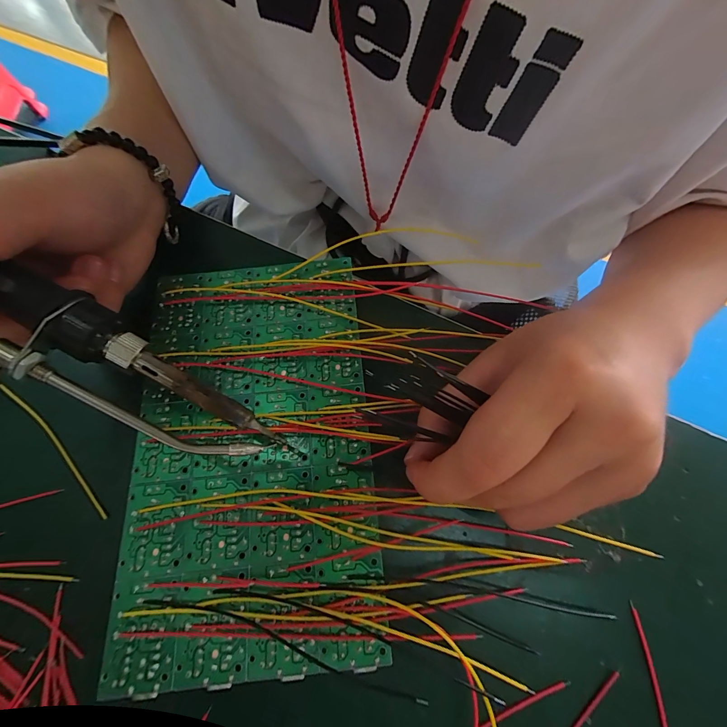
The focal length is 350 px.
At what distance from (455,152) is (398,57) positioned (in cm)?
5.1

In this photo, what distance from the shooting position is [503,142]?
172mm

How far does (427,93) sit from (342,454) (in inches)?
6.71

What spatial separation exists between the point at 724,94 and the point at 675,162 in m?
0.031

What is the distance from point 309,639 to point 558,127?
9.26 inches

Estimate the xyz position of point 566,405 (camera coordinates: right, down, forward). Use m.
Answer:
(0.058, 0.012, 0.101)

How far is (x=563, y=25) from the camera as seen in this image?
0.425ft

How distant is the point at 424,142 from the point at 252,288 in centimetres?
11.8

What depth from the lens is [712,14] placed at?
116 millimetres

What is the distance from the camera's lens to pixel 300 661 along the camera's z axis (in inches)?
4.93

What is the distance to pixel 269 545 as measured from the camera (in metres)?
0.140

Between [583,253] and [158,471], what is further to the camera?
[583,253]

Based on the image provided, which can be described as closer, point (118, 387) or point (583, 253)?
point (118, 387)

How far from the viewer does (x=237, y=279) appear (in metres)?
0.185

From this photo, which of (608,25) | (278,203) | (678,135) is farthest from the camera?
(278,203)

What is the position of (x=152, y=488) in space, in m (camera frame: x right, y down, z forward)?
(-0.089, 0.053, 0.148)

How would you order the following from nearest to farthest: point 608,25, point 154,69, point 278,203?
point 608,25 → point 154,69 → point 278,203

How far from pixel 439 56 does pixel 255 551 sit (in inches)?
8.65

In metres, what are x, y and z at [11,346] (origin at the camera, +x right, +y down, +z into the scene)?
(-0.110, -0.005, 0.110)

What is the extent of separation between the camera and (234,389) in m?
0.164

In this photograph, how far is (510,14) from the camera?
132 millimetres

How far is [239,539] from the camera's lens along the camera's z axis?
0.141 meters
